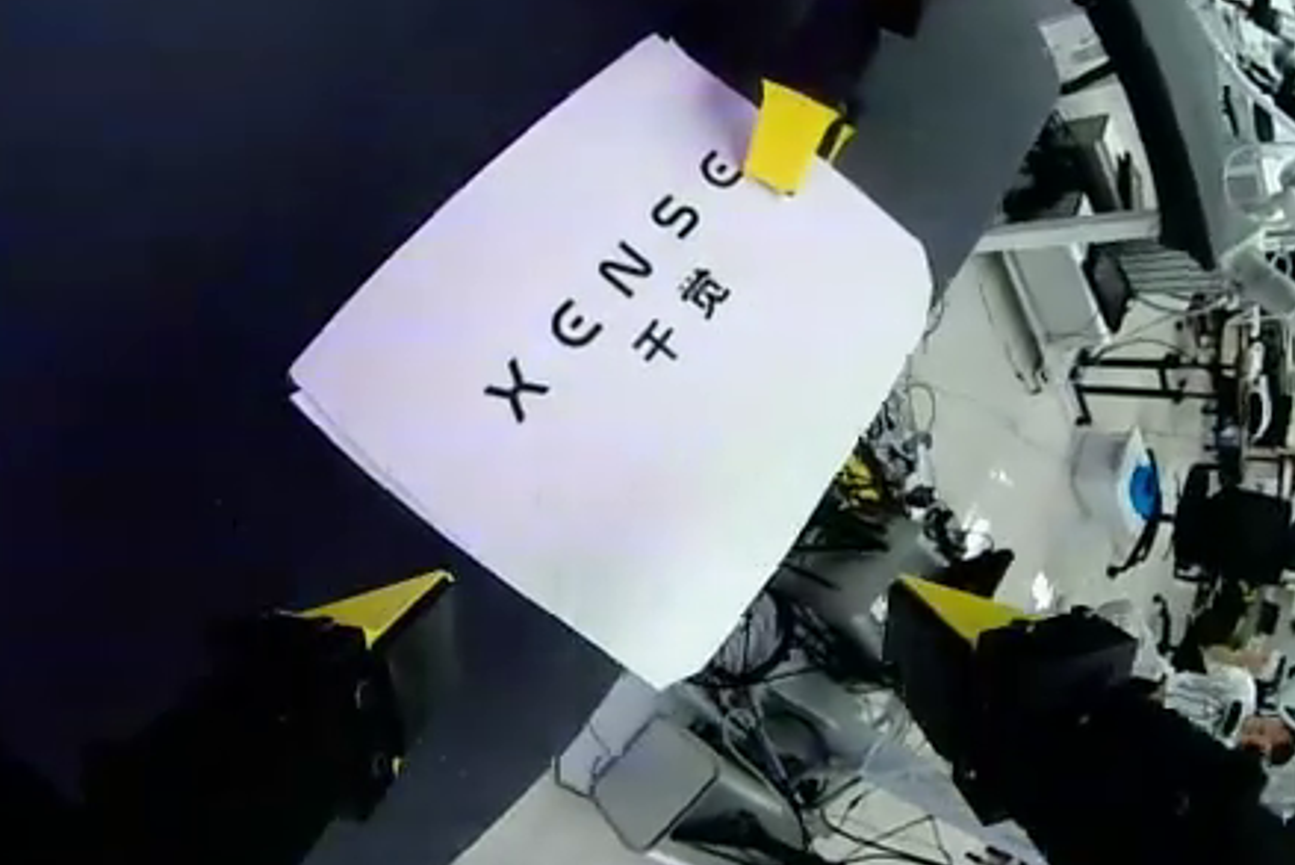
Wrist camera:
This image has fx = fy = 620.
Query: I'm about to grab the white card near (706, 332). How wide is it, in cm? Answer in JSON.
Result: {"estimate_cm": 15.7}
